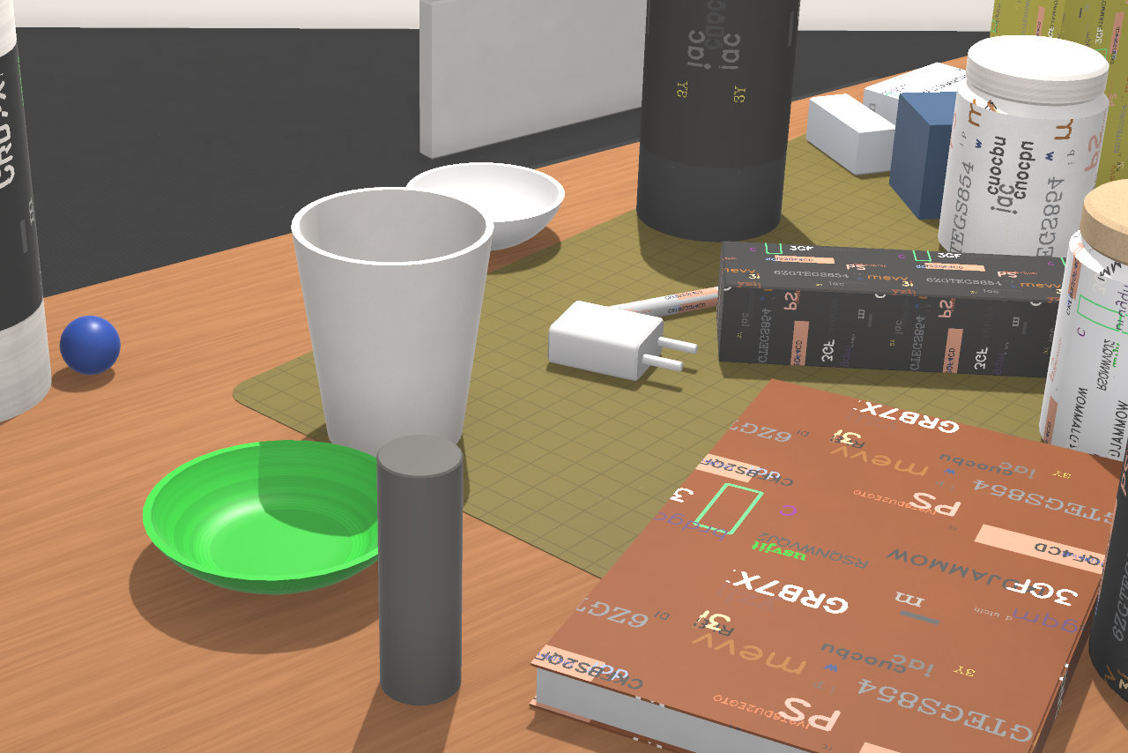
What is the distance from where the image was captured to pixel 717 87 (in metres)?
0.934

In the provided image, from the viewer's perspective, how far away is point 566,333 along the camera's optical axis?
2.734 ft

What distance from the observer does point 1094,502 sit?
71.9 cm

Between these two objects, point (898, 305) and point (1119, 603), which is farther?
point (898, 305)

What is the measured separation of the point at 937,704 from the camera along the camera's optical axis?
604mm

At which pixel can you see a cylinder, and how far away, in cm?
(419, 568), 59.8 cm

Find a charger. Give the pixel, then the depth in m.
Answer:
(612,341), 0.826 m

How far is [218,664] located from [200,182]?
2.337m

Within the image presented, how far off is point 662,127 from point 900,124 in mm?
150

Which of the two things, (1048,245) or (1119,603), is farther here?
(1048,245)

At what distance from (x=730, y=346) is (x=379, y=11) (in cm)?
287.0

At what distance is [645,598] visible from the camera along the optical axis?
2.138 feet

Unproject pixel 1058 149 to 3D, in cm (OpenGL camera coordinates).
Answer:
(23.5, 10.8, -90.6)

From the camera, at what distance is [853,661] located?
2.043ft

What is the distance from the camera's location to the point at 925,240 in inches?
38.67

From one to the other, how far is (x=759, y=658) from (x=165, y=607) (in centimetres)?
20.9

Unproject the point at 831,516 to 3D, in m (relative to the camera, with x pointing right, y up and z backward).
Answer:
(0.099, -0.051, -0.703)

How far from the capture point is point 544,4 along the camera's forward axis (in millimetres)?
3039

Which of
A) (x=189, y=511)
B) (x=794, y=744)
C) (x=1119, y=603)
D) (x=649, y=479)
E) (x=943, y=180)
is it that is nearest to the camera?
(x=794, y=744)
